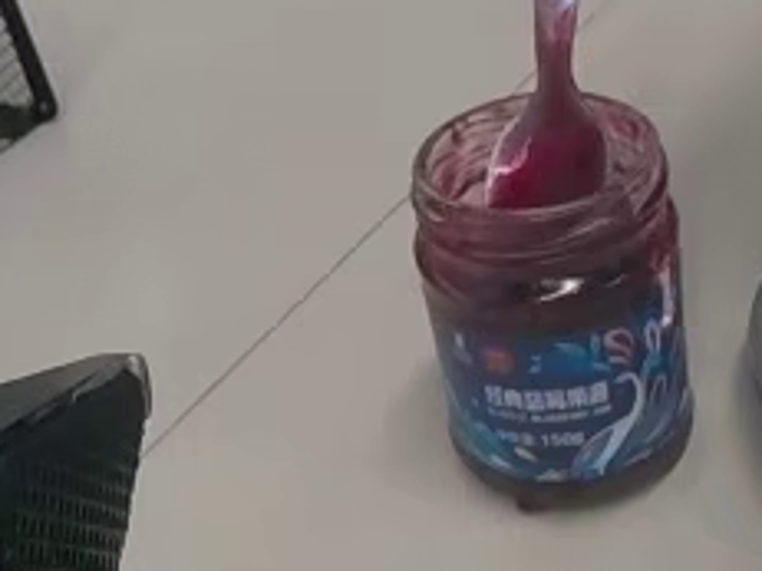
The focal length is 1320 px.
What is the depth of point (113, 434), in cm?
9.6
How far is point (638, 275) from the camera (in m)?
0.259
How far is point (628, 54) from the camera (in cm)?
46.2
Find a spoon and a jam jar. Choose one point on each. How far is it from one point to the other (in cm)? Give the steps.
Spoon: at (549, 156), depth ≈ 26.1 cm
Jam jar: at (559, 321), depth ≈ 25.5 cm
Gap in the image plane ≈ 3.3 cm
Depth gap = 26.1 - 25.5 = 0.6 cm
Straight-line distance = √(gap in the image plane² + depth gap²) = √(3.3² + 0.6²) = 3.4 cm
